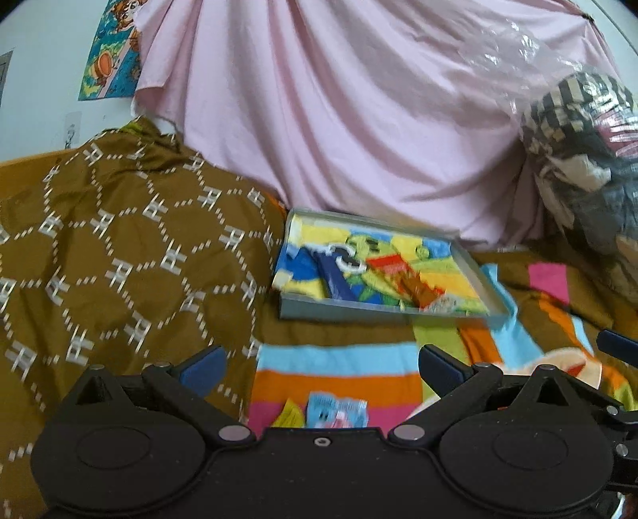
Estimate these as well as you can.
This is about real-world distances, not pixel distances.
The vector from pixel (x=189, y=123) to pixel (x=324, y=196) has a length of 29.3 cm.
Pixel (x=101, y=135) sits 31.4 cm from the camera.
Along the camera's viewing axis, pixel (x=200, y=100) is 44.7 cm out.
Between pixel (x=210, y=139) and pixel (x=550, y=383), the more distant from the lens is pixel (x=210, y=139).
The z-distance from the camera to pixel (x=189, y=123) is 45.5 cm.
